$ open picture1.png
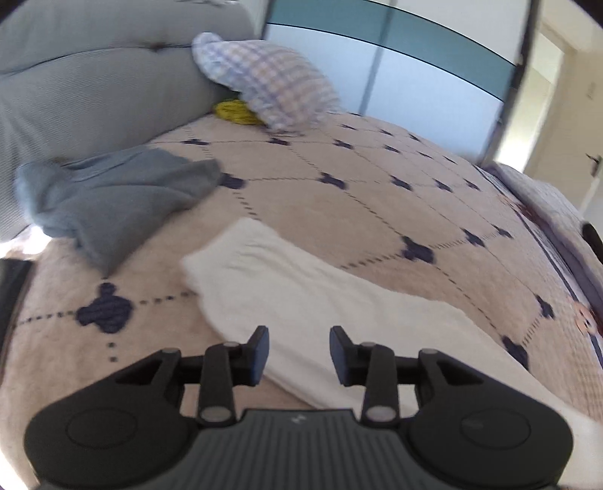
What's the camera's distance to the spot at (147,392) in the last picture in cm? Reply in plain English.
Estimated at 6.3 cm.
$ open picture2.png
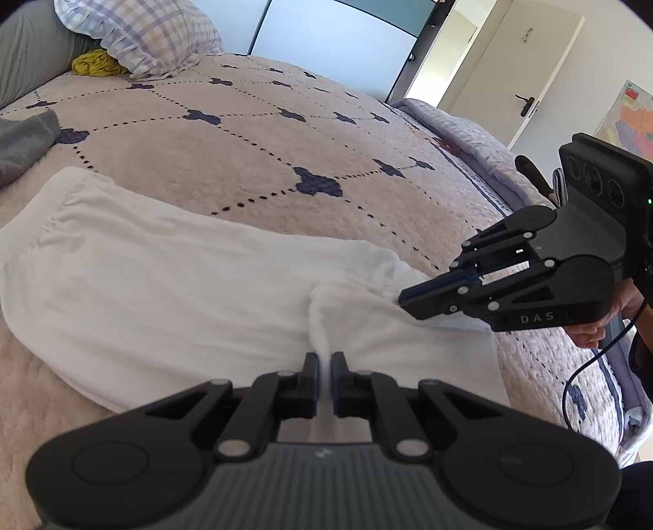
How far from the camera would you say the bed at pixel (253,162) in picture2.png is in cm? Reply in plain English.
Looks like 32.5 cm.
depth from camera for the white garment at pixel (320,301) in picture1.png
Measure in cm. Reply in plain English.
Around 27.4 cm.
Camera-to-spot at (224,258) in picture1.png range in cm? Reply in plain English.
Maybe 26.9 cm.
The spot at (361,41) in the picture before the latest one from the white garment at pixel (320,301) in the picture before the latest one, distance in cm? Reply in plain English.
Close to 181.2 cm.
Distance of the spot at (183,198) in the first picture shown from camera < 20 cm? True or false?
false
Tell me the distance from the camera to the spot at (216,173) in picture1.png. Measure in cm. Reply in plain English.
Approximately 40.9 cm.
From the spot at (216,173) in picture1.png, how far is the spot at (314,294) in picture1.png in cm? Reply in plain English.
They're about 25.9 cm apart.
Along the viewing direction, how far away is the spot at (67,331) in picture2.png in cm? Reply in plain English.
It's 11.1 cm away.
